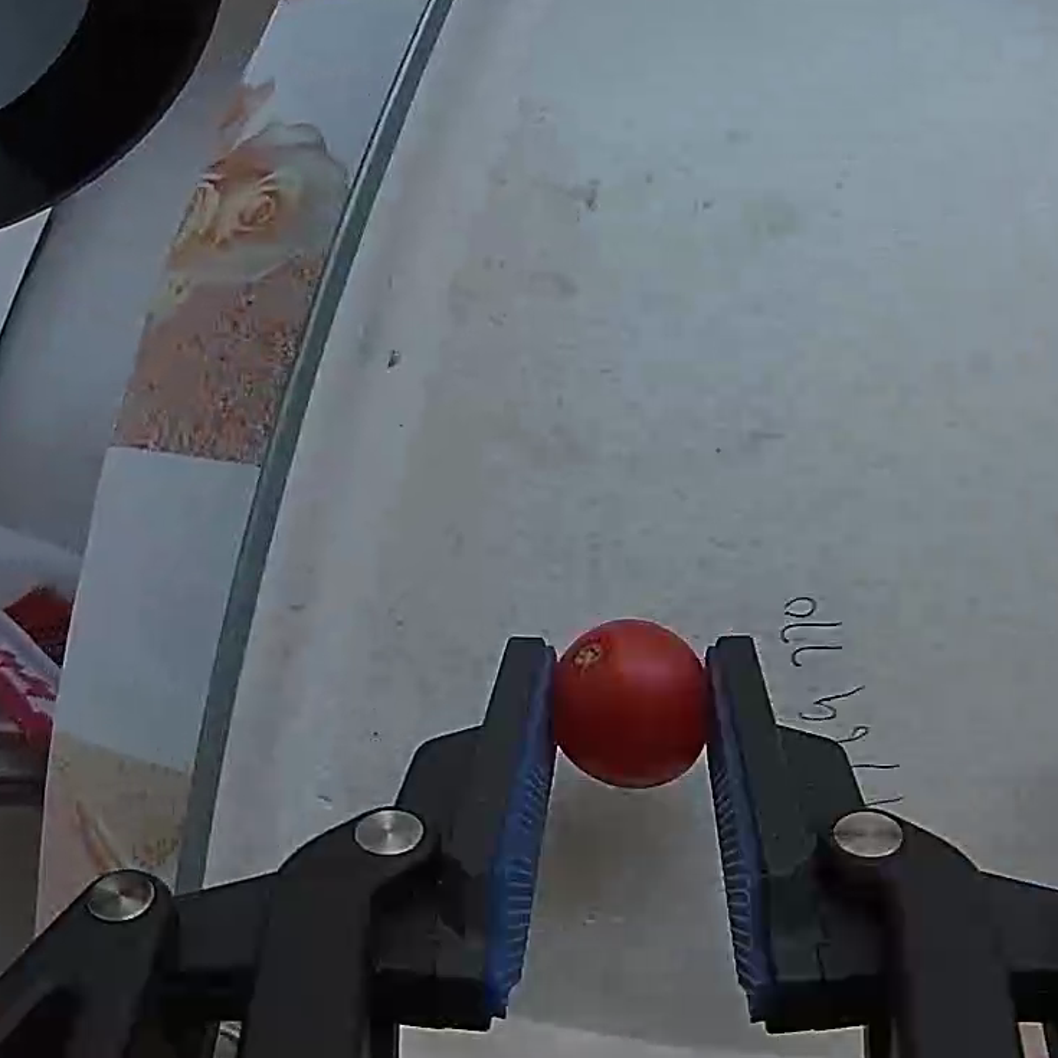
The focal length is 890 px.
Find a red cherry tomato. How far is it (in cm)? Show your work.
Position in the image: (632, 701)
Opposite edges: (631, 619), (631, 788)
Size in the image = 788 - 619 = 169 px
Real size ≈ 2.2 cm
Depth = focal length * real size / size in the image = 890 * 2.2 / 169 = 11.6 cm
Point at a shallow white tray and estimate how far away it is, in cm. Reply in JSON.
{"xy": [913, 259], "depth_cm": 16.9}
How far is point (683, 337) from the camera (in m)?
0.166
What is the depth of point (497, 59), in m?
0.189
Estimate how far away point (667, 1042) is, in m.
0.128
